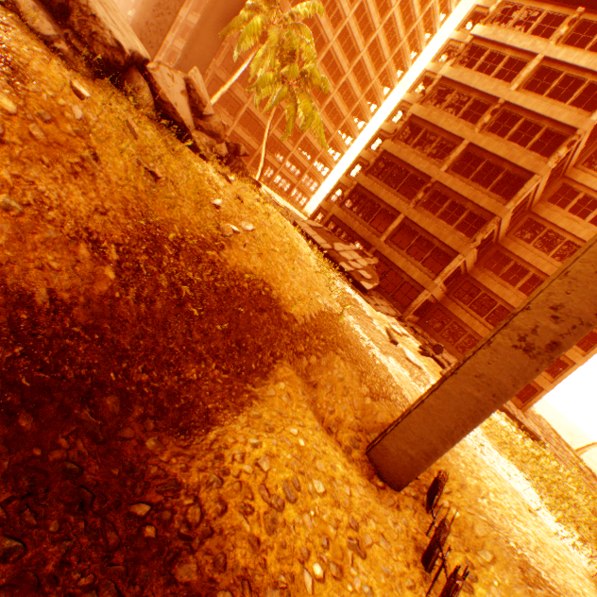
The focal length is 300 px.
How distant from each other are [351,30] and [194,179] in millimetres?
42630

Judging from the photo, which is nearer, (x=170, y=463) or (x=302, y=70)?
(x=170, y=463)

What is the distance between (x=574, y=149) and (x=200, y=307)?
24394 mm

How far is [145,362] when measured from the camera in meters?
5.07

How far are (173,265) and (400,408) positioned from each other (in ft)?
26.1

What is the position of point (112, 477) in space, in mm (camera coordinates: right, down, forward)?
(-2285, 2207, 3736)

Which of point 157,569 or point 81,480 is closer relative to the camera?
point 157,569

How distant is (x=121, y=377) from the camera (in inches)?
180

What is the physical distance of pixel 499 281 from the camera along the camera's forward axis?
22405 millimetres

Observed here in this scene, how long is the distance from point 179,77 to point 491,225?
18277mm

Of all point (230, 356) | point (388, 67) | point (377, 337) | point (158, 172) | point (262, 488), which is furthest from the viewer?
point (388, 67)

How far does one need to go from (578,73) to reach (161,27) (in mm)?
24344

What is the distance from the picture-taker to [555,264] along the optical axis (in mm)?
20855

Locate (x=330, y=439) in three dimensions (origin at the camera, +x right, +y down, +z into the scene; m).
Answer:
(0.78, 3.50, 7.47)

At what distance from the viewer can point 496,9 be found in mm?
20316

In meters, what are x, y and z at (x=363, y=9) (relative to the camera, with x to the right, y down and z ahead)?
(8.09, -36.02, 37.72)

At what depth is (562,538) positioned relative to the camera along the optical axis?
345 inches

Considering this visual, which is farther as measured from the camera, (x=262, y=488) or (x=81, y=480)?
(x=262, y=488)

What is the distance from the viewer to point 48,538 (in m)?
2.83

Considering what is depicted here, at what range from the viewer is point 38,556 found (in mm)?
2683

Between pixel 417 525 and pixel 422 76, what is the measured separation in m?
33.9

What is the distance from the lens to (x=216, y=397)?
6021 mm

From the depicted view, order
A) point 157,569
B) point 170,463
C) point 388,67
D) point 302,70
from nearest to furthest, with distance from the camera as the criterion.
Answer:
point 157,569 → point 170,463 → point 302,70 → point 388,67
